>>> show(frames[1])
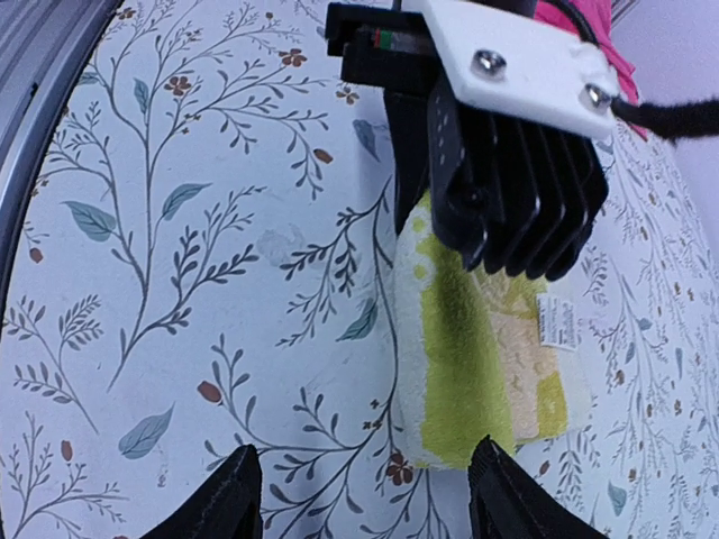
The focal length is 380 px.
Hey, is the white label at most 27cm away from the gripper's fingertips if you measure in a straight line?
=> yep
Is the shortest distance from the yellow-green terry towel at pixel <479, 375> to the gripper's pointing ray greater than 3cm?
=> yep
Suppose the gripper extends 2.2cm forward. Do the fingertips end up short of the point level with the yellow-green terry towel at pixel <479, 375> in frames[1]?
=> yep
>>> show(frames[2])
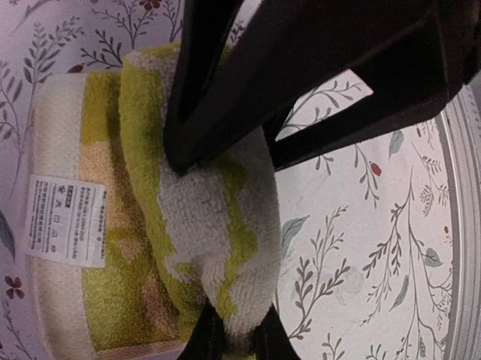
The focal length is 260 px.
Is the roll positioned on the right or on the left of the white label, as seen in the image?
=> right
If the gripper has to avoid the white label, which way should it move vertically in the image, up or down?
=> down
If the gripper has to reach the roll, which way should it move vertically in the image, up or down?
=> up
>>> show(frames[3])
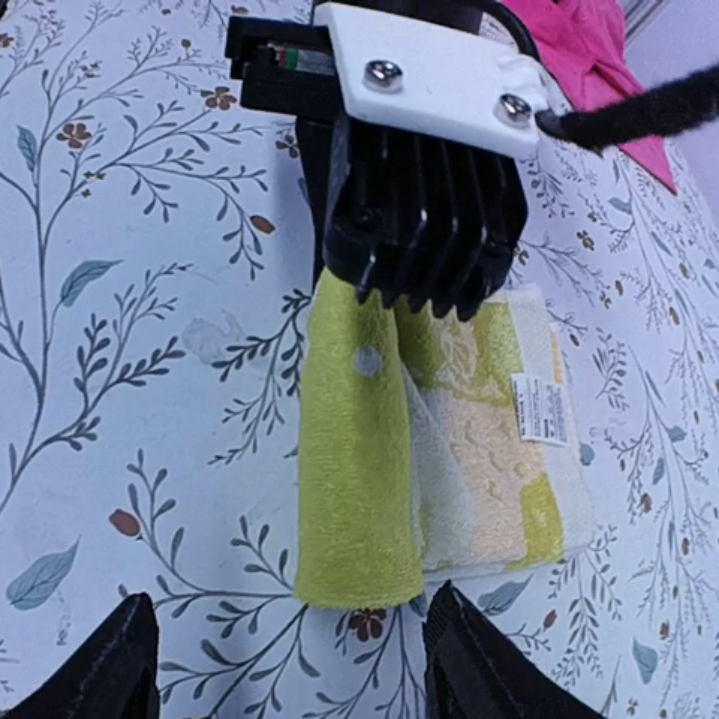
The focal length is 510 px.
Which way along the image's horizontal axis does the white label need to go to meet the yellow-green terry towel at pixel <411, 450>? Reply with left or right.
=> left
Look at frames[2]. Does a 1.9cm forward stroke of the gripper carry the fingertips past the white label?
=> yep
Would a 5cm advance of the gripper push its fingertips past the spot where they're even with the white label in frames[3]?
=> nope
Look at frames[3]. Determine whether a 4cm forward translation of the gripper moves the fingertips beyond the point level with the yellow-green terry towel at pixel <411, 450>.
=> nope
